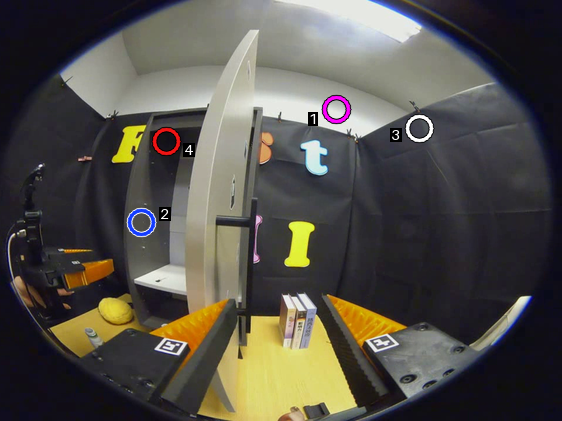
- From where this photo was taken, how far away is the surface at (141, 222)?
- 47.2 centimeters
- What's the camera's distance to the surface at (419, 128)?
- 68.6 centimeters
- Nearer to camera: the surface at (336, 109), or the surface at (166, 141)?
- the surface at (166, 141)
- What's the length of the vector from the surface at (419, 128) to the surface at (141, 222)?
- 130.3 centimeters
